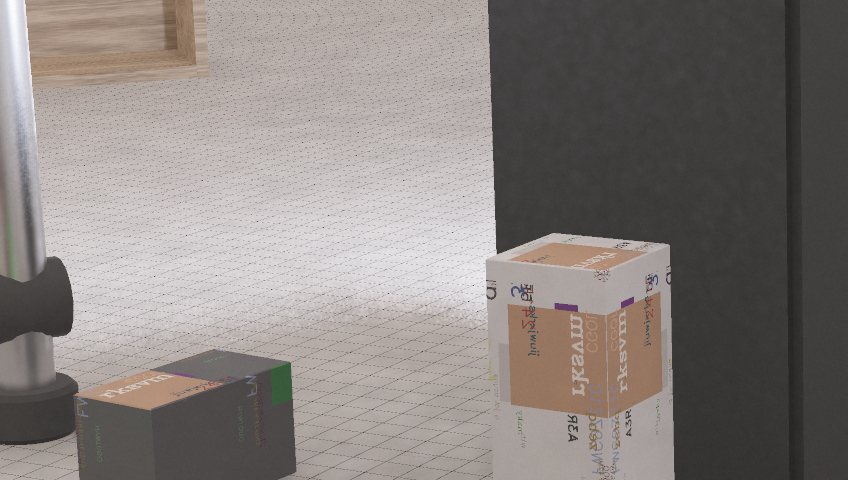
pixel [639, 346] compared to pixel [42, 1], nearer:
pixel [639, 346]
depth margin pixel [52, 250] over the box at pixel [190, 421]:
0.79 metres
farther from camera (pixel [292, 134] vs pixel [301, 353]):
pixel [292, 134]
closer one (pixel [61, 203], pixel [677, 198]):
pixel [677, 198]
measured distance the box at pixel [190, 421] to pixel [292, 134]:
1.38 metres
